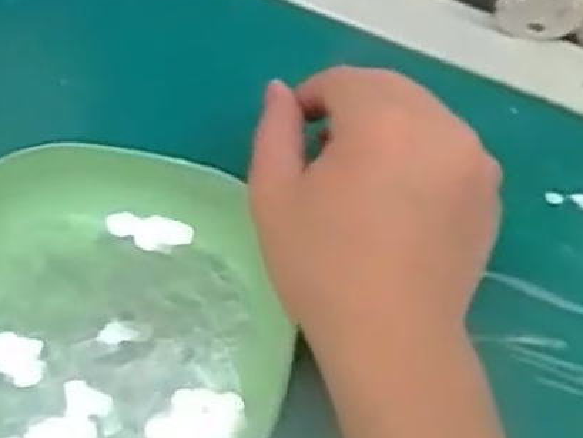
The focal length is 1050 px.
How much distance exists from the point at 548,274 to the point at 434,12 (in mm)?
144

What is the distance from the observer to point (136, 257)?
0.428 m

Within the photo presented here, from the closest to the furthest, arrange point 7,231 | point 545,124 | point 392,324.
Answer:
point 392,324, point 7,231, point 545,124

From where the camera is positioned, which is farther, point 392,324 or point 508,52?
point 508,52

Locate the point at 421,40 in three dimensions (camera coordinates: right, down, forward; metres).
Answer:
(0.062, -0.085, 0.506)

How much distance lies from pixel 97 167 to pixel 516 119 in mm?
194

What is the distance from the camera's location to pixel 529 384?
1.394 ft

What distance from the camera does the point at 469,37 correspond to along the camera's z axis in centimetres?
50.9

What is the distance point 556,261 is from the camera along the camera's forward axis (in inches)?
17.89

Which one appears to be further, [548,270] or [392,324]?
[548,270]

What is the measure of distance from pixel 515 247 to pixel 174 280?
145 mm

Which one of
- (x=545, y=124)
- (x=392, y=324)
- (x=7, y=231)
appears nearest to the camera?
(x=392, y=324)

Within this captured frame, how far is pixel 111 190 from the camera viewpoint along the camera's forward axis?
1.397 ft

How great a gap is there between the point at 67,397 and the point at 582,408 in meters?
0.199

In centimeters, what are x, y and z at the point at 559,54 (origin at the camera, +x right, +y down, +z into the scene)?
(12.7, -7.8, 50.8)

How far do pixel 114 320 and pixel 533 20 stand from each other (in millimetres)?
243

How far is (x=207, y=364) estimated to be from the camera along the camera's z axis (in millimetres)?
405

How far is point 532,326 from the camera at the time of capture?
17.18 inches

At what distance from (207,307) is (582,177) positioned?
7.08 inches

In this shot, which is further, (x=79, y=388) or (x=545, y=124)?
(x=545, y=124)

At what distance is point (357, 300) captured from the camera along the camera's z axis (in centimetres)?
37.6

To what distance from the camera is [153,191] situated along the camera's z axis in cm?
42.6

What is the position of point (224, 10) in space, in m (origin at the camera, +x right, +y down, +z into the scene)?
(-0.033, -0.101, 0.508)
